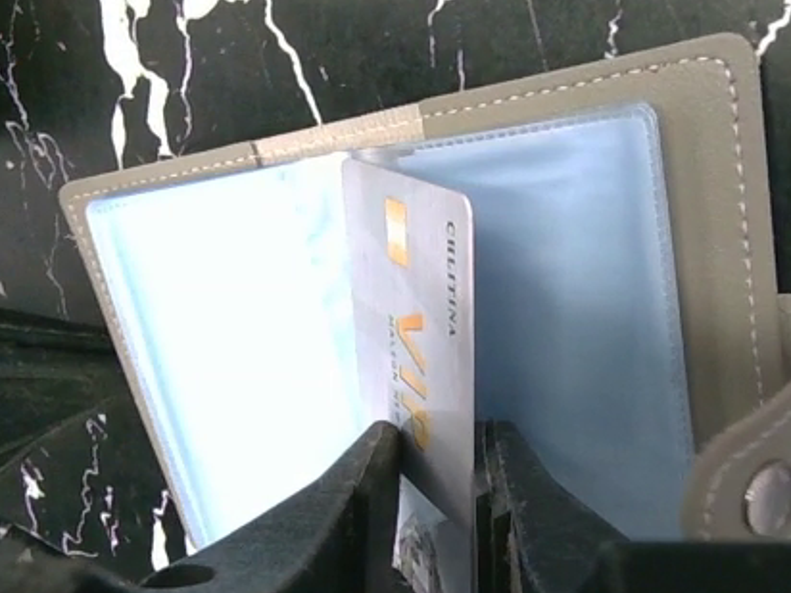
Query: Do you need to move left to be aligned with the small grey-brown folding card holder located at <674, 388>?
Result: No
